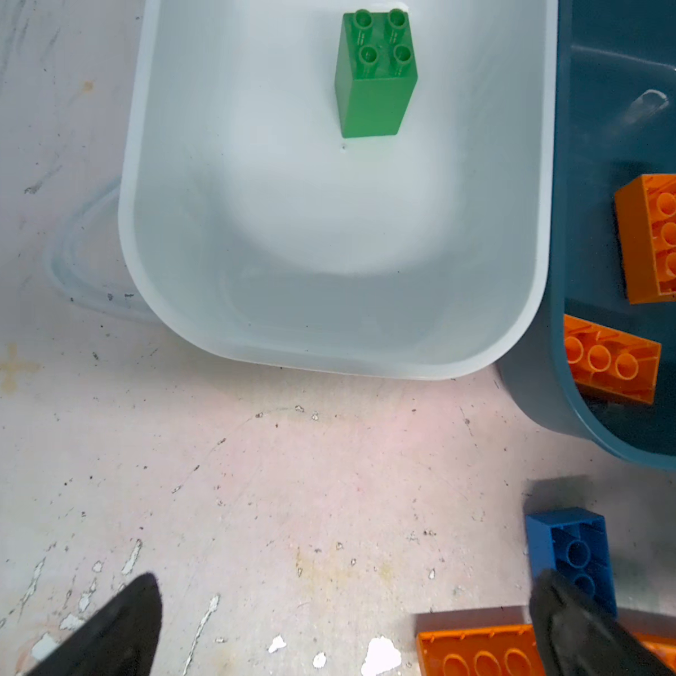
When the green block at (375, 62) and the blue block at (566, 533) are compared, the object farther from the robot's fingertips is the green block.
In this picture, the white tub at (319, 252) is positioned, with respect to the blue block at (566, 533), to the left.
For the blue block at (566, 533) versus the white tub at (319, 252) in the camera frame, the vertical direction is down.
